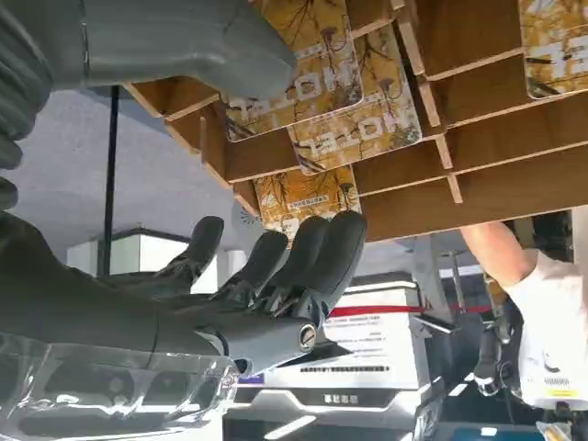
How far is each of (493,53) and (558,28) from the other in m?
0.017

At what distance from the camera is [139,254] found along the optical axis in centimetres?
276.0

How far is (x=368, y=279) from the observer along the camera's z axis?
5.512 metres

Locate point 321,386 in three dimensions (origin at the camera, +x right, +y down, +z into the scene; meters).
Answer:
(0.376, 2.324, 5.535)

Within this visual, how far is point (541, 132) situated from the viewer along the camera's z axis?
0.522 feet

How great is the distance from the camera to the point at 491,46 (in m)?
0.129

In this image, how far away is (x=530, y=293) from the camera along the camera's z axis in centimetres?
68.9

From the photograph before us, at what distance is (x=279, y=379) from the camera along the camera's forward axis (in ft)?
18.815

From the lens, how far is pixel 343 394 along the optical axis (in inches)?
210.65

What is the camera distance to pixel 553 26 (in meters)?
0.117

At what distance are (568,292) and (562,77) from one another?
2.339 ft

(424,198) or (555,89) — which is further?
(424,198)

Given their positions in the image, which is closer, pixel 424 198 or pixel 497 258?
pixel 424 198

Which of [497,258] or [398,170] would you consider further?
[497,258]

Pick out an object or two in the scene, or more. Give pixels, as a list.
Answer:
- yellow printed cards [335,102]

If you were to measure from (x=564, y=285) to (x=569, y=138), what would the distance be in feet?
2.166

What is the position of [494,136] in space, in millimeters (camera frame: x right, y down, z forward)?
(83, -35, 166)

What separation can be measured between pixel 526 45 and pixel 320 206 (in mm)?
103
